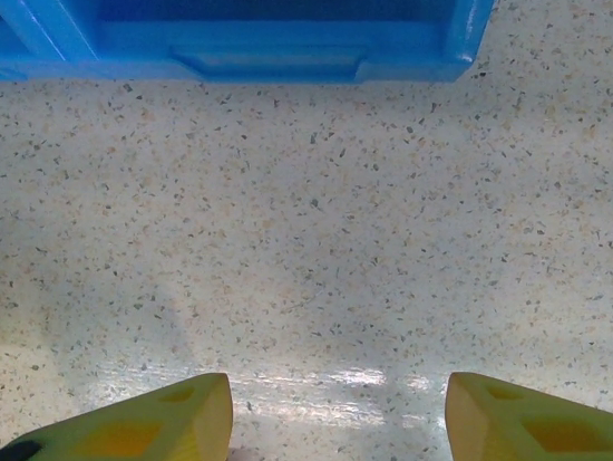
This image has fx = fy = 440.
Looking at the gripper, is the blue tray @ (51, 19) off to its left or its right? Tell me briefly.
Left, judging by the image.
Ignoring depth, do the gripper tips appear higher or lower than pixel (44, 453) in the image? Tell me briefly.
In the image, the gripper tips appear higher than pixel (44, 453).
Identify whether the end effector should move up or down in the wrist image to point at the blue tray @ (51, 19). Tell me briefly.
Shift up, then it points at the blue tray @ (51, 19).
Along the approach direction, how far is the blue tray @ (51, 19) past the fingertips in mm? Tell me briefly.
Roughly 96 mm.
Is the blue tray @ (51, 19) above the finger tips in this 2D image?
Yes.
